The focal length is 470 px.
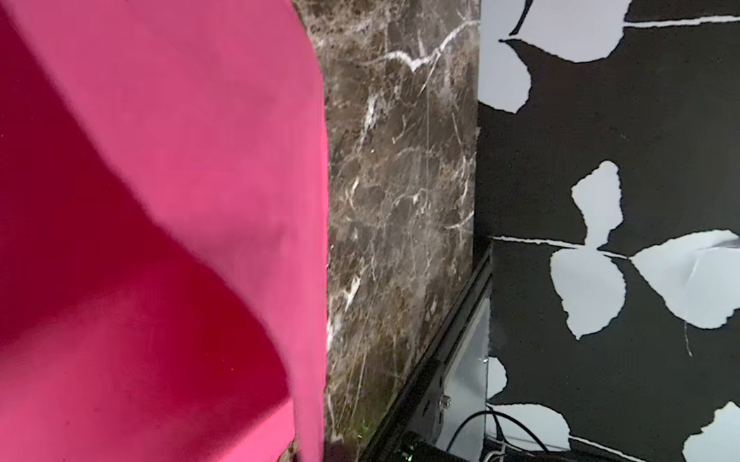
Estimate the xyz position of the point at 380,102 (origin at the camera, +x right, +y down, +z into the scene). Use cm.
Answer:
(0.4, -6.8, 26.5)

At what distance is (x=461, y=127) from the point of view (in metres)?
0.41

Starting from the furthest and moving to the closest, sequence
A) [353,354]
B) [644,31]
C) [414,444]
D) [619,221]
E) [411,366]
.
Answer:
1. [619,221]
2. [644,31]
3. [411,366]
4. [414,444]
5. [353,354]

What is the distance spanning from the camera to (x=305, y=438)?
99 millimetres

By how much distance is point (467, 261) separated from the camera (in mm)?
490

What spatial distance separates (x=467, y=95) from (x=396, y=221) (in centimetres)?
16.3

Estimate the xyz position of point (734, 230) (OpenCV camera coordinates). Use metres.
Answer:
(0.337, -0.003, 0.491)

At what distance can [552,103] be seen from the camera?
515mm

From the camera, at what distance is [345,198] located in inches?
9.64

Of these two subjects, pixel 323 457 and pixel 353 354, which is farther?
pixel 353 354

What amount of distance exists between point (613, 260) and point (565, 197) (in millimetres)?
80

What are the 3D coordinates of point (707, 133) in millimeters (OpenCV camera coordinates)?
(305, -86, 471)

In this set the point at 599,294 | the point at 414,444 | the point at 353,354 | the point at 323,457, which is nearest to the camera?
the point at 323,457

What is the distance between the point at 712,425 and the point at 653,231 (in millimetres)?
212

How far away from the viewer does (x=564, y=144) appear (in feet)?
1.73

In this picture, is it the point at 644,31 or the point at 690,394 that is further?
the point at 690,394

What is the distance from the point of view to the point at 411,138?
0.31 meters

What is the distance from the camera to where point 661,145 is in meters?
0.49

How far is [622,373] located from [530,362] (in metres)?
0.10

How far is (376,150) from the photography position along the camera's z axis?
0.27 m

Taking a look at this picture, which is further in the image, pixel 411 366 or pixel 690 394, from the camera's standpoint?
pixel 690 394

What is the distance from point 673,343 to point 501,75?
0.32 meters

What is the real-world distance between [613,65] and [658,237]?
170mm
